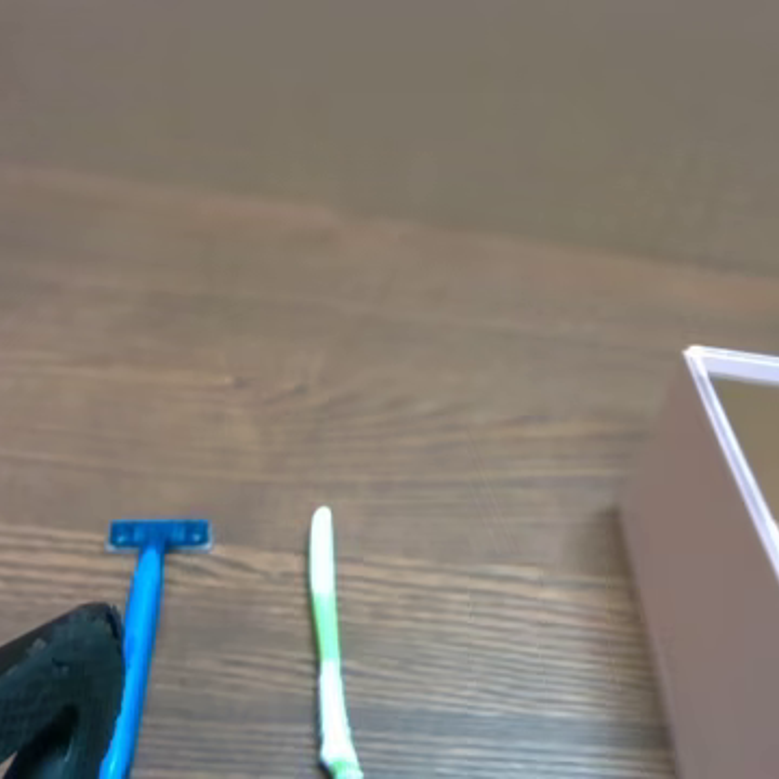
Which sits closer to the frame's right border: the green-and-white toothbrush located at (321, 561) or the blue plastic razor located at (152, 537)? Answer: The green-and-white toothbrush.
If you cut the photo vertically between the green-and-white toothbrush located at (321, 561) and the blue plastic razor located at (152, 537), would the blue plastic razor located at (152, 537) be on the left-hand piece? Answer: Yes.
